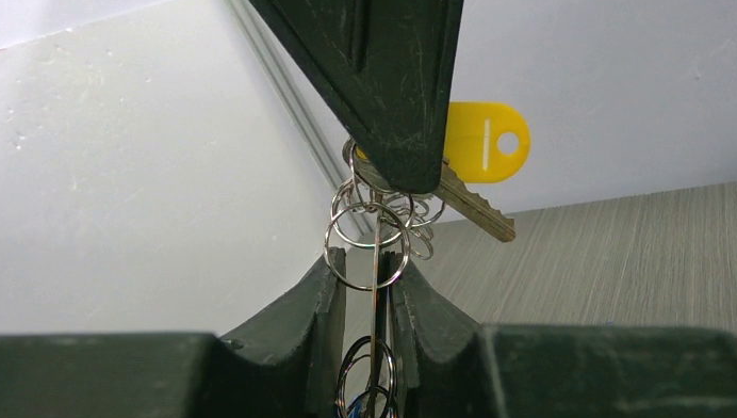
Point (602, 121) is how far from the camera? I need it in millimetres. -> 635 mm
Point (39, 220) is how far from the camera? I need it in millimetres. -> 621 mm
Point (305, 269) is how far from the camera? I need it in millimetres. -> 923 mm
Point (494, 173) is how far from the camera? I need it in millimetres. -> 124 mm
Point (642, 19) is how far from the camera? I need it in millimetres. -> 547 mm
